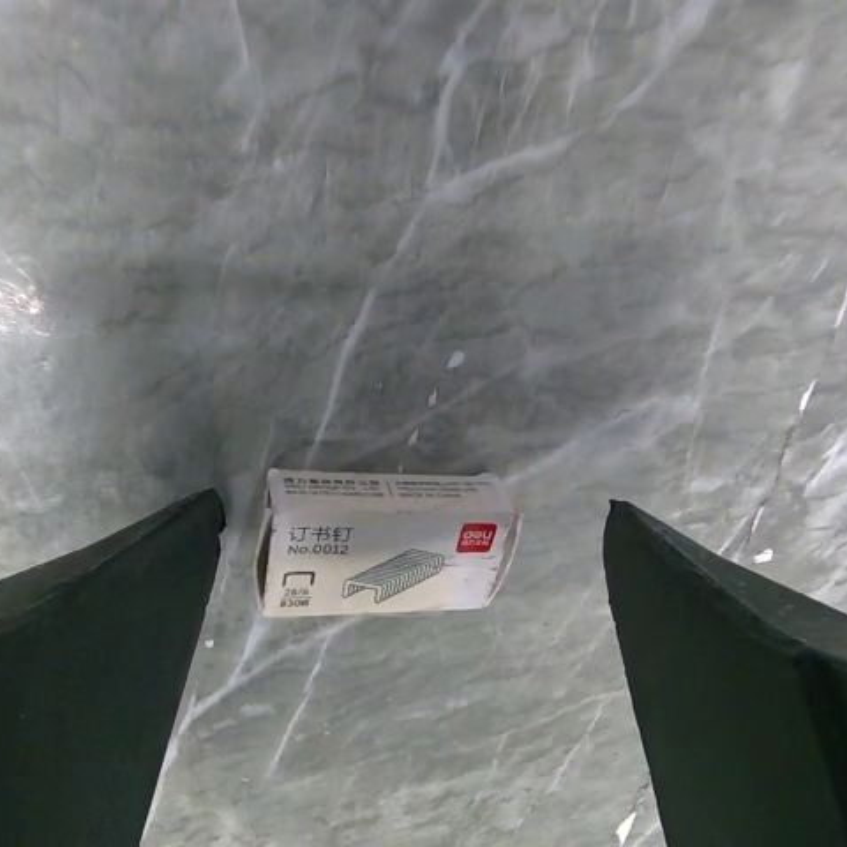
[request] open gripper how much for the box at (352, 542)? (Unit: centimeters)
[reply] 3.2 cm
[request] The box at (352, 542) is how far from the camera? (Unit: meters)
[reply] 0.148 m
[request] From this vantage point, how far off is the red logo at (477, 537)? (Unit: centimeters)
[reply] 15.8 cm
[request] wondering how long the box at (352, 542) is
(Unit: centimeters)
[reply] 5.8 cm
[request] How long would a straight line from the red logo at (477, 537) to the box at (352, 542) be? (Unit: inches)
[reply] 1.1 in
